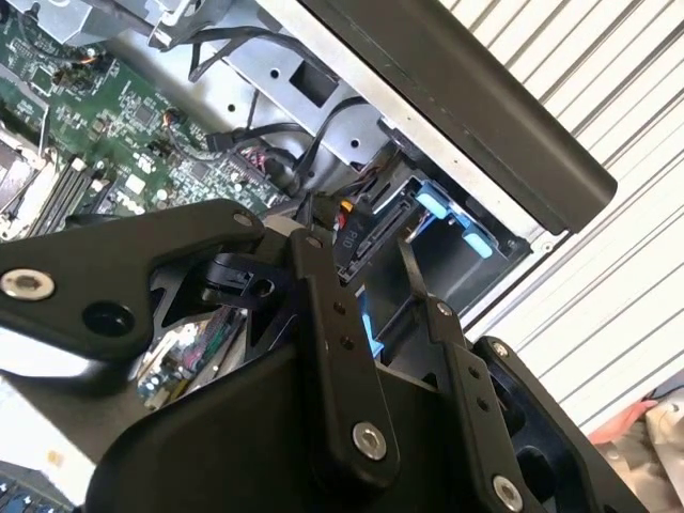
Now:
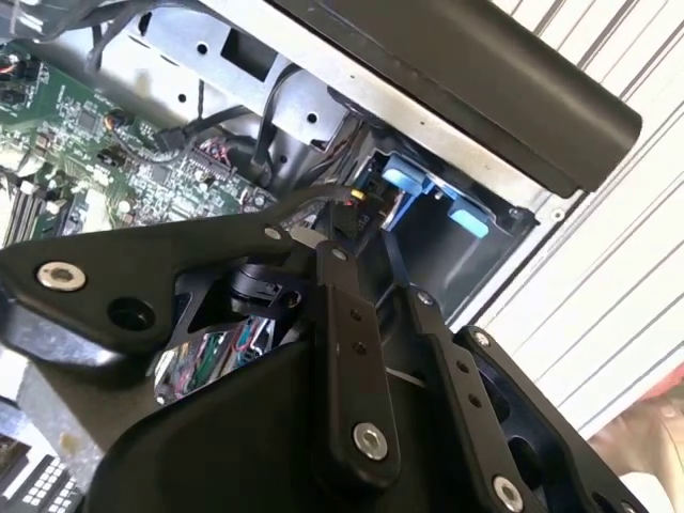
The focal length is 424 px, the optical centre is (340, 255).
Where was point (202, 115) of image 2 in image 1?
[250, 126]
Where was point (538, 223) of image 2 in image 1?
[532, 252]
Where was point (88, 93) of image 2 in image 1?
[149, 91]
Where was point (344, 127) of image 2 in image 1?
[381, 155]
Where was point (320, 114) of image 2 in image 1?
[362, 141]
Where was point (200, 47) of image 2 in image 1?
[273, 72]
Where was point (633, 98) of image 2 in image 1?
[612, 168]
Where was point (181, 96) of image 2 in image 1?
[230, 106]
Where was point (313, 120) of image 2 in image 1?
[355, 145]
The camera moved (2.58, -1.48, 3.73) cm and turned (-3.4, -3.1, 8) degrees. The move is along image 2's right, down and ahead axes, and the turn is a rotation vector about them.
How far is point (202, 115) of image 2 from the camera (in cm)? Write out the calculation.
Match in image 1: (250, 126)
Lens distortion: small
With the camera's turn undone = (250, 126) rotated by (3.4, 3.1, -8) degrees = (253, 112)
Disparity in x = 253 - 202 = 51 px
Pixels from centre = 253 - 340 = -87 px
Depth = (focal length · move right - pixels from centre · move ahead) / disparity = (424 · 2.58 - (-87) · 3.73) / 51 = (1093.92 - (-324.51)) / 51 = 1418.43 / 51 = 27.8 cm
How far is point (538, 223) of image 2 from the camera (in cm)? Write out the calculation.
Match in image 1: (532, 252)
Lens distortion: small
With the camera's turn undone = (532, 252) rotated by (3.4, 3.1, -8) degrees = (557, 197)
Disparity in y = 197 - 223 = -26 px
Pixels from centre = 197 - 255 = -58 px
Depth = (focal length · move down - pixels from centre · move ahead) / disparity = (424 · (-1.48) - (-58) · 3.73) / (-26) = (-627.52 - (-216.34)) / (-26) = -411.18 / (-26) = 15.8 cm
